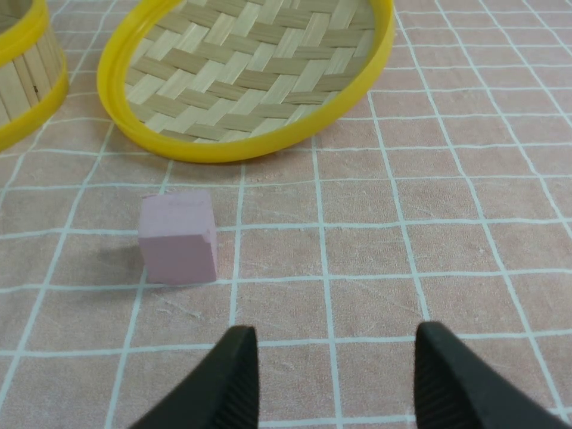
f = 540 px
true distance the point at x=519, y=277 to the point at x=208, y=86 = 26.1cm
nearest pick (the point at x=541, y=50, the point at x=519, y=277) = the point at x=519, y=277
the point at x=427, y=397 / the point at x=306, y=285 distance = 18.0cm
